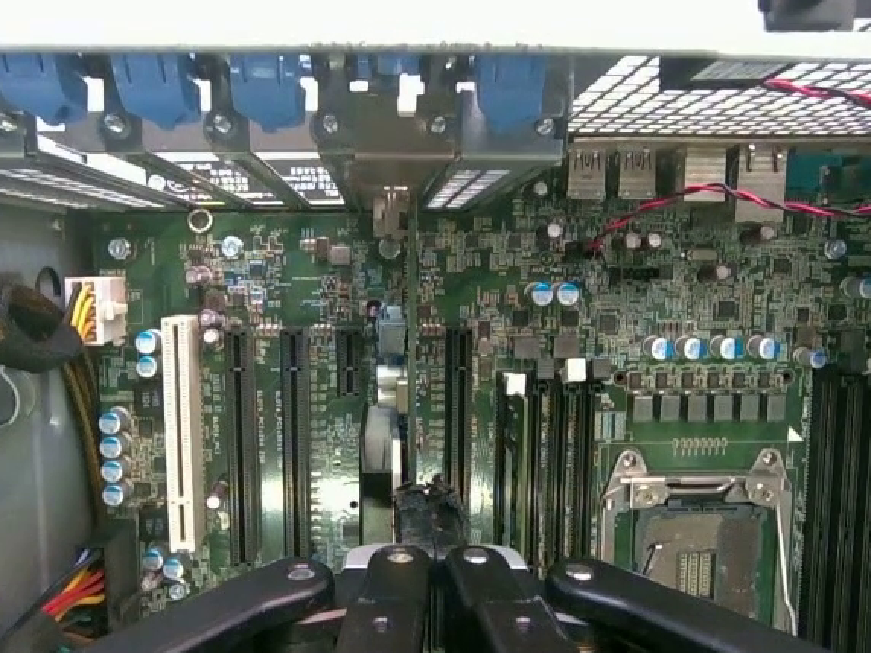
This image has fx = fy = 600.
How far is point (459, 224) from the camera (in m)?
0.22
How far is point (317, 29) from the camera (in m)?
0.07
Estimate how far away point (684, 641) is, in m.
0.08
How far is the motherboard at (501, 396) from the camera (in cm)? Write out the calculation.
Actual span: about 27.5 cm
Opposite edges: (103, 384), (818, 406)
Span in pixels = sqrt((818 - 103)^2 + (406 - 384)^2) = 715 px
Depth = focal length * actual span / span in pixels = 600 * 27.5 / 715 = 23.1 cm
